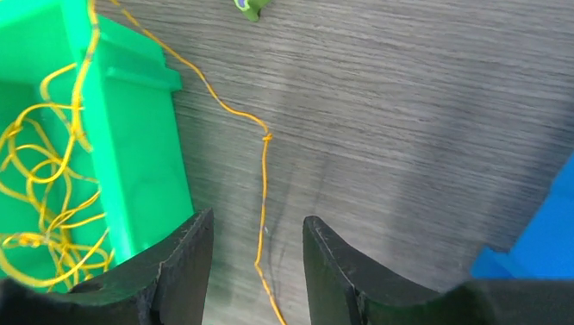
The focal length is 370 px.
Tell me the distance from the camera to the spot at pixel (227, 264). The spot at pixel (227, 264) has a depth from the camera of 22cm.
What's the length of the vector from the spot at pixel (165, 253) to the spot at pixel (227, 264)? The distance from the spot at pixel (165, 253) to the spot at pixel (227, 264) is 13cm.
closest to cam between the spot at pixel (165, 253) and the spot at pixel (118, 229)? The nearer to the camera, of the spot at pixel (165, 253) and the spot at pixel (118, 229), is the spot at pixel (165, 253).
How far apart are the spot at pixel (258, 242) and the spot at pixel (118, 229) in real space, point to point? As the crow flies, the spot at pixel (258, 242) to the spot at pixel (118, 229) is 9cm.
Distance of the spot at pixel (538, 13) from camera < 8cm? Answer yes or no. no
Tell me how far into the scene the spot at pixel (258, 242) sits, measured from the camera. The estimated depth of the spot at pixel (258, 242) from the camera is 22cm.
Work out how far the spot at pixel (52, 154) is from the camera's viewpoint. The spot at pixel (52, 154) appears at a camera distance of 21cm.
